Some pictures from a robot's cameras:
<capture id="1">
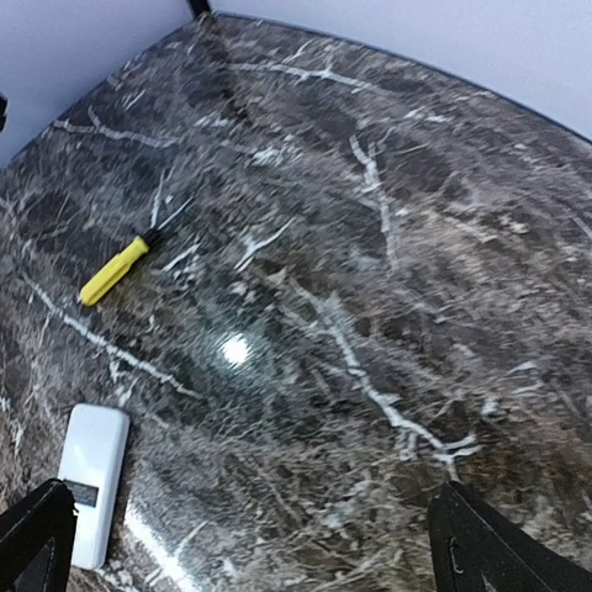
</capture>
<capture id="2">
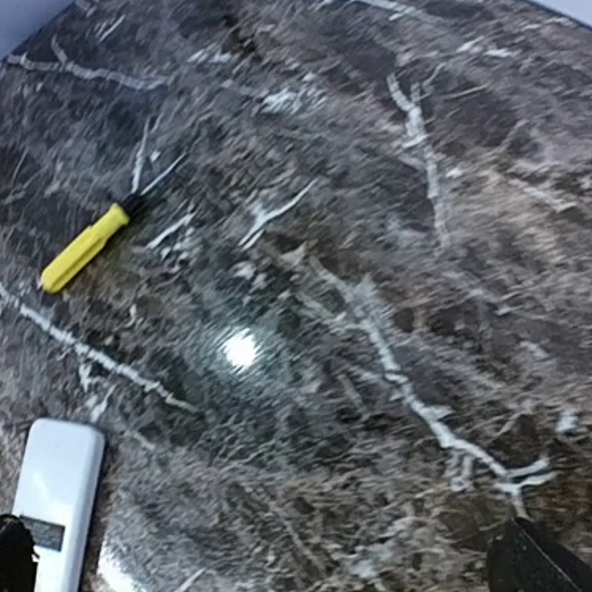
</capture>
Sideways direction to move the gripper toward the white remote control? left
